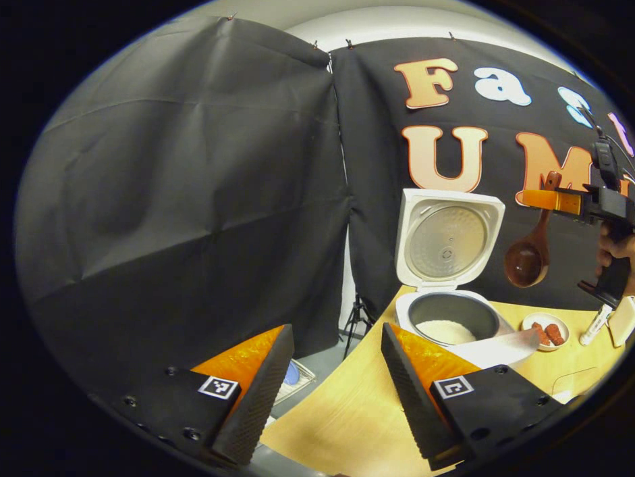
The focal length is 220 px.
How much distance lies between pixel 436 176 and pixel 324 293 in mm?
790

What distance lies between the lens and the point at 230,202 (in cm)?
53.3

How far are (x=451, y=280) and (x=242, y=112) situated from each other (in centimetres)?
77.7

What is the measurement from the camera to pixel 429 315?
0.451 meters

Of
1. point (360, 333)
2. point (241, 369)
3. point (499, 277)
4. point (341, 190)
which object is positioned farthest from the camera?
point (360, 333)

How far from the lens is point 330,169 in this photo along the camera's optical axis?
35.35 inches

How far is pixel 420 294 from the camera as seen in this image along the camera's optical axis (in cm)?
45.1

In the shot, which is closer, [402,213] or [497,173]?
[402,213]

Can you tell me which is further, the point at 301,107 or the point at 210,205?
the point at 301,107

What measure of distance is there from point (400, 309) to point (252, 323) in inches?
18.21

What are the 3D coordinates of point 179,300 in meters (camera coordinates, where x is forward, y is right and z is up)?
(0.428, -0.341, -0.167)

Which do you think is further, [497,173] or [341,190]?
[341,190]

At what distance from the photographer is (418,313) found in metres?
0.432

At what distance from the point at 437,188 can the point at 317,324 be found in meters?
0.971

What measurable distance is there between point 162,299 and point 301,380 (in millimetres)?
1102

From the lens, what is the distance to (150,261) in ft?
1.207

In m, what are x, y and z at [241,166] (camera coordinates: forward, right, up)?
(0.546, -0.214, 0.226)

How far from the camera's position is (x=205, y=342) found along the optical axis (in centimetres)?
48.4

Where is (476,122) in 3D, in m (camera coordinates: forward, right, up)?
(0.519, 0.572, 0.496)

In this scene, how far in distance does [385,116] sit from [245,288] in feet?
3.192

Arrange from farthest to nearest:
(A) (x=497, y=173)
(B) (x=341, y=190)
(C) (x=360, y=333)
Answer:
(C) (x=360, y=333) → (B) (x=341, y=190) → (A) (x=497, y=173)

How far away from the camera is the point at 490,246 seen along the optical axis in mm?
377

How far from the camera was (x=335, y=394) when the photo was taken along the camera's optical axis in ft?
1.062
